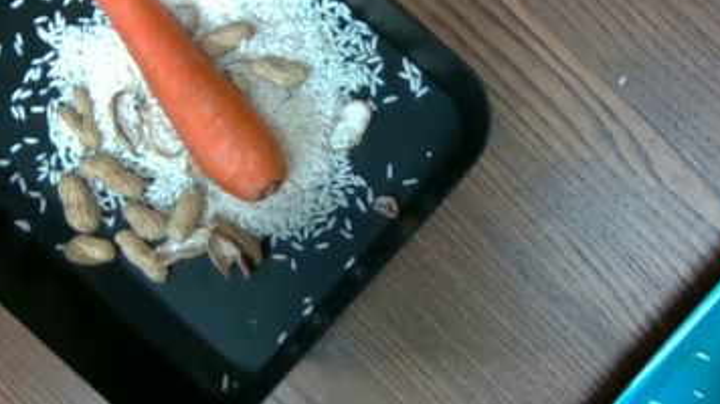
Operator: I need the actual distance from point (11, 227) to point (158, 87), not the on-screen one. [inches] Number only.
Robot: 4.1
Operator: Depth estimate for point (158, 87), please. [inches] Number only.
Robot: 9.8
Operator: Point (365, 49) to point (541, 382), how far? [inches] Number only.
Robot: 6.1
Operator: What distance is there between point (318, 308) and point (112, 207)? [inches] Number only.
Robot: 3.9
